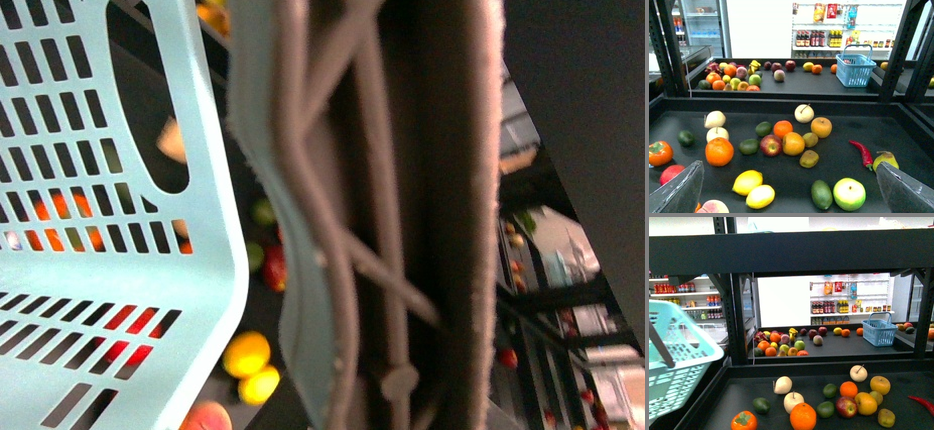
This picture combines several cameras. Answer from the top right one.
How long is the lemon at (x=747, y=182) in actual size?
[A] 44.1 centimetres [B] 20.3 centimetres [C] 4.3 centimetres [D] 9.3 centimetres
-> [D]
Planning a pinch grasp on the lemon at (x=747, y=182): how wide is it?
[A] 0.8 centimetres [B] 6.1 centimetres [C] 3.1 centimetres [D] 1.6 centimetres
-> [B]
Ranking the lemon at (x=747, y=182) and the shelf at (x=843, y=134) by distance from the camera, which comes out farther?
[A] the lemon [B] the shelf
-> [B]
